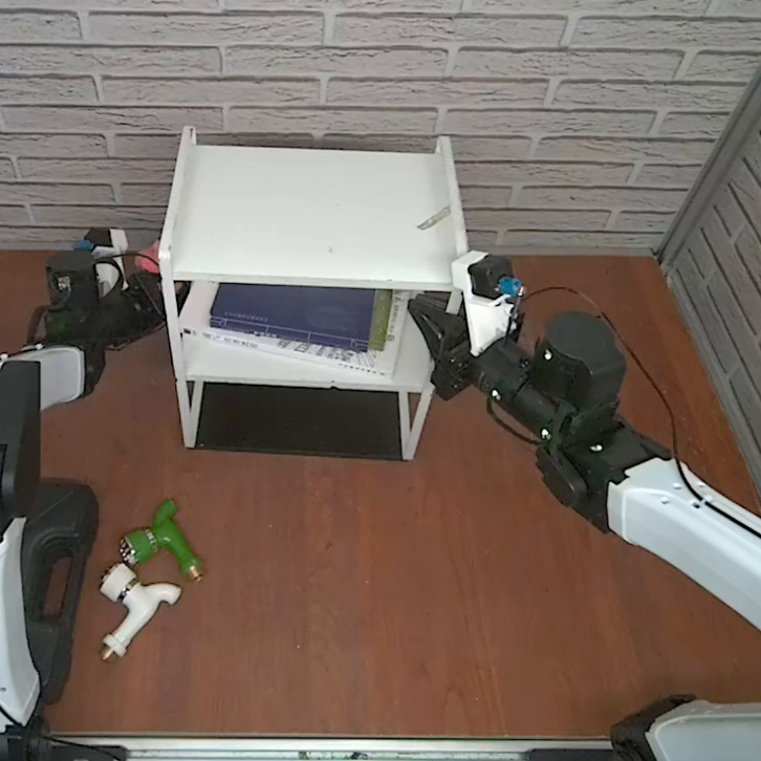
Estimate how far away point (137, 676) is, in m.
0.82
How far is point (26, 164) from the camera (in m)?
1.15
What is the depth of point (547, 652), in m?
0.85
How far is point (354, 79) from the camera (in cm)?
102.8
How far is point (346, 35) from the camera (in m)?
0.98
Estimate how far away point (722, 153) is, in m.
1.09
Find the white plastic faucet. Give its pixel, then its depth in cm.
(138, 600), 85.8 cm
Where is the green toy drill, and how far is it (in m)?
(138, 546), 0.884 m
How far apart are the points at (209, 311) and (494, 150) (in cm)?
52.3
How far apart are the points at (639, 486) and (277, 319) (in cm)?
42.1
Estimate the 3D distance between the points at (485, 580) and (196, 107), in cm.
72.2
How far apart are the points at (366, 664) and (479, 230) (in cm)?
70.6
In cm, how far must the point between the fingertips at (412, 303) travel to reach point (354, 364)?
10.6
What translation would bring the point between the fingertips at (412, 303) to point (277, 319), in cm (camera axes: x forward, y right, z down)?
7.3, -14.2, 1.6
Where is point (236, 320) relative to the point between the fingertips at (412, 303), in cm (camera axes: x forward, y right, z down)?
7.5, -18.9, 1.7
